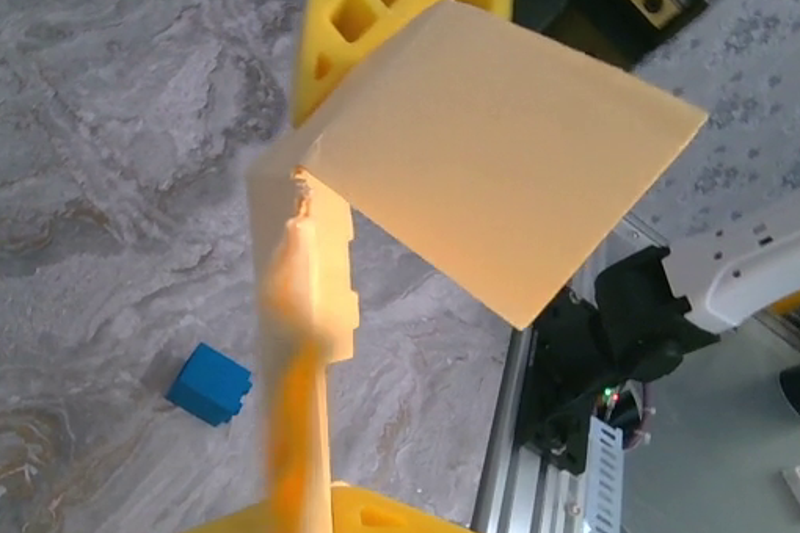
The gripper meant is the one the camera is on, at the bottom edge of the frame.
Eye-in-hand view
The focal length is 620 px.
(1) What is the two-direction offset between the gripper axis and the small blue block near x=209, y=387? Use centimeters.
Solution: Move the gripper 7.0 cm to the left and 14.4 cm down.
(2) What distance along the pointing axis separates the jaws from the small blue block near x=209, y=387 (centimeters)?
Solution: Still 24.5 cm.
